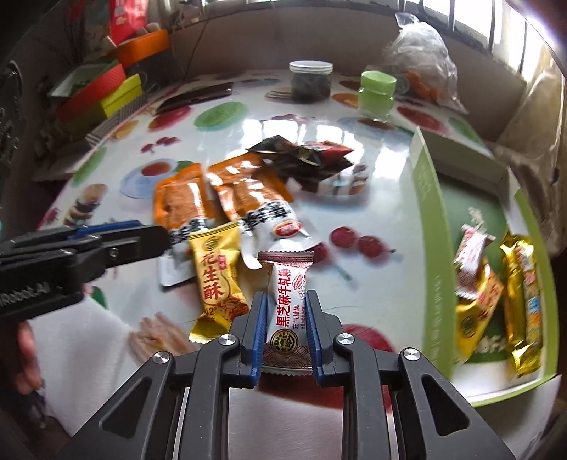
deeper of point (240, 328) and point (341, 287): point (341, 287)
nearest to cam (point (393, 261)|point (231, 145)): point (393, 261)
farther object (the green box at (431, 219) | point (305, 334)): green box at (431, 219)
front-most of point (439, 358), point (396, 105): point (439, 358)
